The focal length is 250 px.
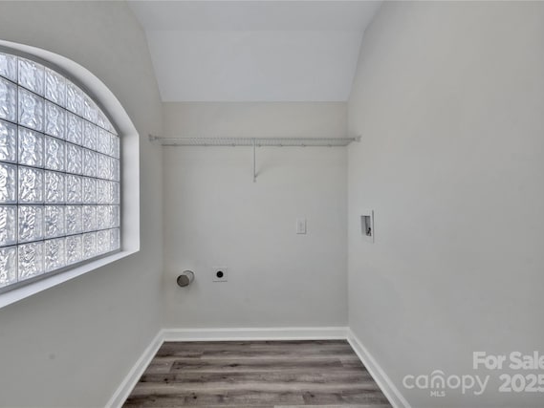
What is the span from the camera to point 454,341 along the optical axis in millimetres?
1070

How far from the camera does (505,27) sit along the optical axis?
832 mm

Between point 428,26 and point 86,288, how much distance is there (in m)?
2.02

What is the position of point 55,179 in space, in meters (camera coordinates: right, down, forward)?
(-1.01, -0.12, 1.15)

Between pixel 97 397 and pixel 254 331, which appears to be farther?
pixel 254 331

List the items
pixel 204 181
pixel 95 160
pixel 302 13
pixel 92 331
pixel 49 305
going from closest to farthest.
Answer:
pixel 49 305 < pixel 92 331 < pixel 95 160 < pixel 302 13 < pixel 204 181

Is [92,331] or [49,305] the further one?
[92,331]

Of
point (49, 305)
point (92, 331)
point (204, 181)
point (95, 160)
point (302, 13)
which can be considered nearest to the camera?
point (49, 305)

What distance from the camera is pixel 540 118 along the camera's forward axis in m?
0.74

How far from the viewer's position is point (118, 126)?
168cm

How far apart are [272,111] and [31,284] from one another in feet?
6.42

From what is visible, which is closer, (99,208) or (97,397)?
(97,397)

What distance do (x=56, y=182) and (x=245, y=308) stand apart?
1682 mm

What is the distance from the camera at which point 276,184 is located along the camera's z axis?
2248mm

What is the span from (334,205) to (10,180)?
205cm

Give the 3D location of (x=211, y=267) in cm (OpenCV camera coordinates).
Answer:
(-54, 56, 223)

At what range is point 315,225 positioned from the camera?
89.5 inches

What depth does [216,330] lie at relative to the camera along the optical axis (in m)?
2.23

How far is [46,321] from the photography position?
96 centimetres

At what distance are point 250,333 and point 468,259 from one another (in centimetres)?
182

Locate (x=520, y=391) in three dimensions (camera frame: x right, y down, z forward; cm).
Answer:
(80, 60, 84)

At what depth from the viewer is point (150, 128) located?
1951 mm

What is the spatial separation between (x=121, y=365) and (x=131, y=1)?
230cm
